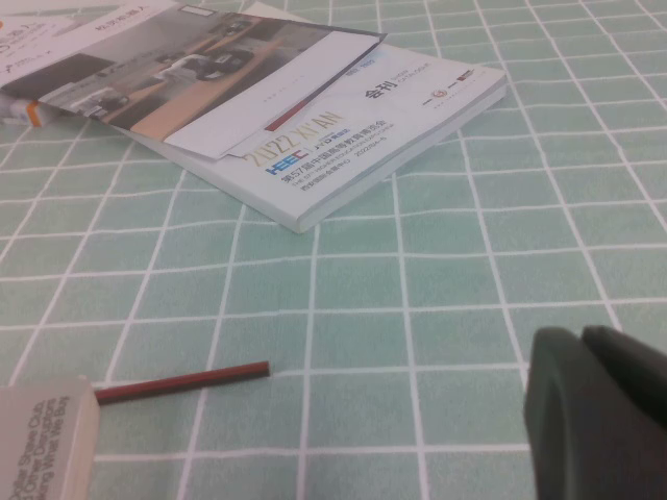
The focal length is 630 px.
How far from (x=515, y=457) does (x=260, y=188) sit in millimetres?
220

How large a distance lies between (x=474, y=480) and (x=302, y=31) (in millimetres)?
442

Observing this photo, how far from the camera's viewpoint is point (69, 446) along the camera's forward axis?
0.24 meters

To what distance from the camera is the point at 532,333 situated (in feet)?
0.96

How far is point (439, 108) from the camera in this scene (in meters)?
0.44

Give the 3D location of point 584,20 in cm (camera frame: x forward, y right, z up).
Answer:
(57.0, 23.3, 21.3)

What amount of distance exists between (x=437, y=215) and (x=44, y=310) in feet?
0.74

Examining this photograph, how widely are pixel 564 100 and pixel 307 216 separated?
0.22 m

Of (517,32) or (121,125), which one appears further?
(517,32)

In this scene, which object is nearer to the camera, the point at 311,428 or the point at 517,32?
the point at 311,428

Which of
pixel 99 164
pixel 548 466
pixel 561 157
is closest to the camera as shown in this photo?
pixel 548 466

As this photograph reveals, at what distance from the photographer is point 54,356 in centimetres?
31.6

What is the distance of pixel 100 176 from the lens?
44.7 cm

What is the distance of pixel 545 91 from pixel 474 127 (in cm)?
7.4

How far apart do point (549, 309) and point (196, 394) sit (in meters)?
0.17

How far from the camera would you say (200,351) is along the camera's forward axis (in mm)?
307

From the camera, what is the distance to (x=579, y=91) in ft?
1.54

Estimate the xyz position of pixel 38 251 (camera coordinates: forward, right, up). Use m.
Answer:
(0.386, -0.174, 0.003)

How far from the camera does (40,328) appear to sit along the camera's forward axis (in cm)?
33.3

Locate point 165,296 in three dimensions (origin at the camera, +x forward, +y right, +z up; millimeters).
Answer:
(341, -86, -21)

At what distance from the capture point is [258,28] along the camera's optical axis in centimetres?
58.3

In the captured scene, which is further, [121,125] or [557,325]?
[121,125]

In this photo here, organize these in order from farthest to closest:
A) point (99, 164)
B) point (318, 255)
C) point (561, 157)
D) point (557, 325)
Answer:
point (99, 164)
point (561, 157)
point (318, 255)
point (557, 325)
